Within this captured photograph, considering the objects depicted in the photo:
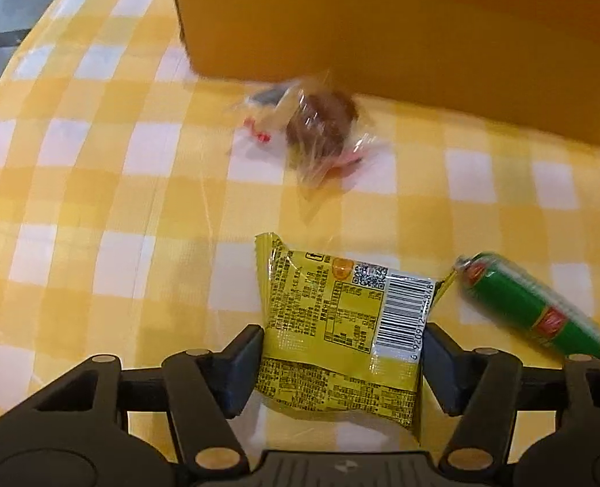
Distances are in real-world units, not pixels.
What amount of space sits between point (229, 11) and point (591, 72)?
0.19 m

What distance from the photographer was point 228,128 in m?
0.22

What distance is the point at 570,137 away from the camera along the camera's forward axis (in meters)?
0.23

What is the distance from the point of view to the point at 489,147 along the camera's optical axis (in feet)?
0.74

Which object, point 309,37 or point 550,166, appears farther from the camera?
point 550,166

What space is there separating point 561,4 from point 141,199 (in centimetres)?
22.2

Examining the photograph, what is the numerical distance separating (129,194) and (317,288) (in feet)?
0.38

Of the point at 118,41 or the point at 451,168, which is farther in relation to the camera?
the point at 118,41

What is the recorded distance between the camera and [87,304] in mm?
186

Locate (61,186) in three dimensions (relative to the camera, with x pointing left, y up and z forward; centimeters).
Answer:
(13.0, 3.0, 20.6)

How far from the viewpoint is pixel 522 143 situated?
0.23 m

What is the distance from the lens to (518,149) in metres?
0.23

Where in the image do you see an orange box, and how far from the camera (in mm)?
[418, 19], 175 mm

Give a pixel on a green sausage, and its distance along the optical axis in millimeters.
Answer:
(534, 304), 171 millimeters

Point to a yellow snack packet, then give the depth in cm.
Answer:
[344,330], 14.7 cm

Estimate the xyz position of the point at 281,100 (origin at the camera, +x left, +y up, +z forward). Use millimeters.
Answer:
(9, 64, 185)

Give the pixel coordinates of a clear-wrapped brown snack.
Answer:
[312,123]

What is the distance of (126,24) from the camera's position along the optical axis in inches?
9.89

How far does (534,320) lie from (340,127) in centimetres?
12.7

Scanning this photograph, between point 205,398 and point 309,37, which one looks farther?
point 309,37

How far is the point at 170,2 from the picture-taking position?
10.30 inches
